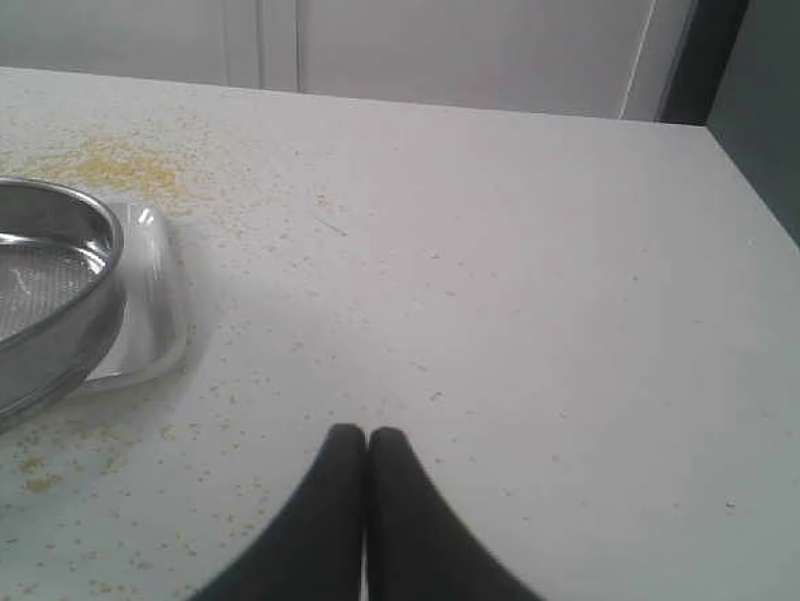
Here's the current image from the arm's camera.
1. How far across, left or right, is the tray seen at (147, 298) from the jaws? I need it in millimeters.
left by 132 millimeters
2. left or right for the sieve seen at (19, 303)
left
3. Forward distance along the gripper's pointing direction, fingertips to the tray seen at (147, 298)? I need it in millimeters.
approximately 285 millimeters
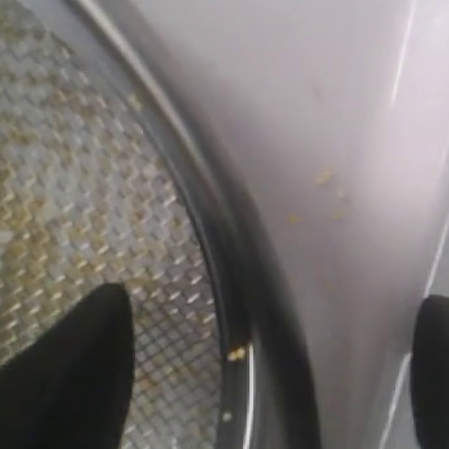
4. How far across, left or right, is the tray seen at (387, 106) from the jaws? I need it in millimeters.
right by 22 millimeters
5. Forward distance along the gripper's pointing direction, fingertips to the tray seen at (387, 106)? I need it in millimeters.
approximately 24 millimeters
